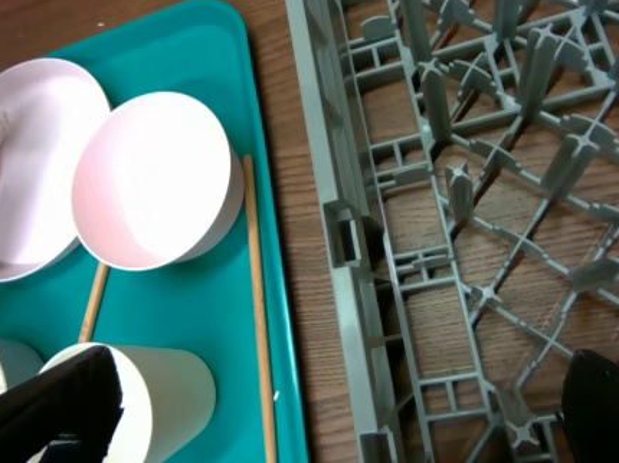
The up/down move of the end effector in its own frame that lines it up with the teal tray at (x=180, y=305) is 129 mm down.
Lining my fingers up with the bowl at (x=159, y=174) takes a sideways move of 134 mm left.
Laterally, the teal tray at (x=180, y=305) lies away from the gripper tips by 111 mm left.
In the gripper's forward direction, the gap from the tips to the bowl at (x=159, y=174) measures 248 mm.
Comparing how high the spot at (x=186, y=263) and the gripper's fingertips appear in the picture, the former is higher.
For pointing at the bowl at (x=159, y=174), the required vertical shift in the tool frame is down.
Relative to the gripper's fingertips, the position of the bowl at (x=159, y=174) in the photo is higher.
